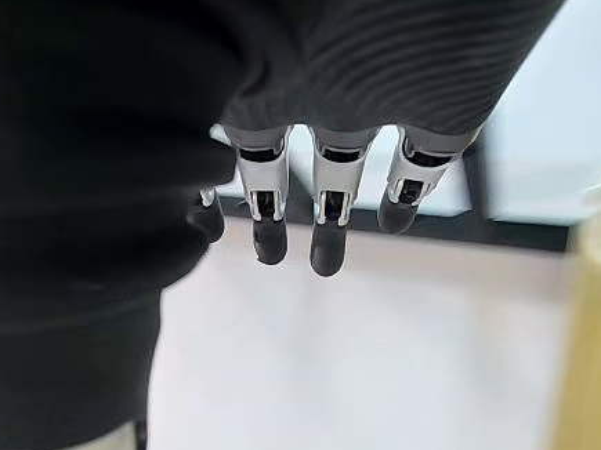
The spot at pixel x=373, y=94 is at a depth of 6.8 centimetres.
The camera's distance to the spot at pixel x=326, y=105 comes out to 7.1 centimetres.
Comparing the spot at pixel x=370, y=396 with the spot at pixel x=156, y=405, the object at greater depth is the spot at pixel x=156, y=405.
